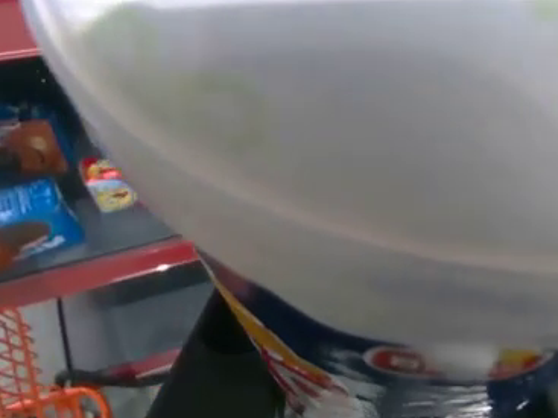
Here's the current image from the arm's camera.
Compare the spot at column 12, row 294 with the spot at column 155, row 345: which one is closer to the camera? Answer in JSON. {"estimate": "spot at column 12, row 294"}
Would you say the spot at column 183, row 306 lies more than 78 centimetres from where the camera is? Answer in JSON. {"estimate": true}
How far away does the spot at column 40, row 178 sit from the point where this was shot (centimetres)? No need to be exact. Answer in JSON. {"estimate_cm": 63}
need distance the spot at column 155, row 345 to the spot at column 131, row 247
In centimetres, please. No need to be exact. Answer in JSON. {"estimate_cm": 41}
I want to know how far the spot at column 183, row 306 is from the spot at column 2, row 237. In centimetres, please. No need to be exact. Answer in JSON. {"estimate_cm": 49}
Find the depth of the spot at column 117, row 198. In centimetres, please. No need to be exact. Answer in JSON. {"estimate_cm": 61}
Please report the distance between the lens and the spot at column 2, row 237. In centimetres, please. No need to be exact. Answer in JSON. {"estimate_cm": 57}
Tell me if the spot at column 131, row 247 is beyond 34 centimetres from the camera. Answer in JSON. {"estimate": true}
